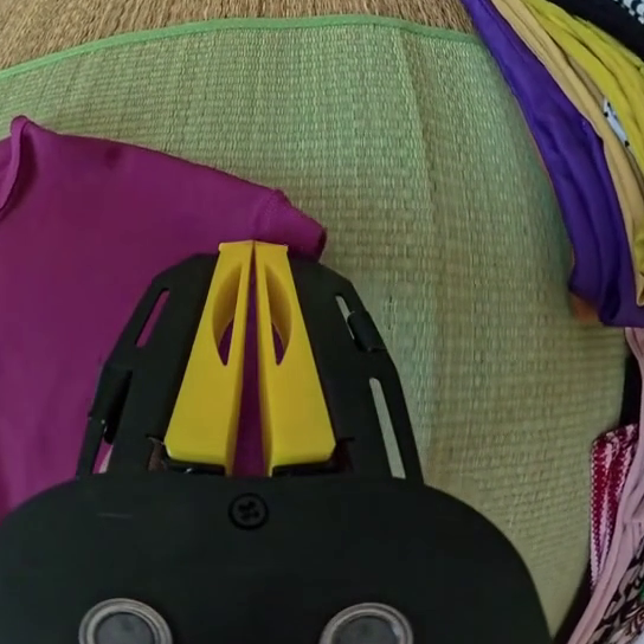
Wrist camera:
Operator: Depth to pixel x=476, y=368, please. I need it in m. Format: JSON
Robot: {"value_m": 0.222}
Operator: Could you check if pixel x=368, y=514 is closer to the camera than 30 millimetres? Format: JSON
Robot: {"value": false}
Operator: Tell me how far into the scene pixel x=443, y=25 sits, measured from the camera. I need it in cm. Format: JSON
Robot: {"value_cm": 23.8}
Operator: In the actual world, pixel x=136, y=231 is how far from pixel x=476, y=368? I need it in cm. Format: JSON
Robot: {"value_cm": 26.0}
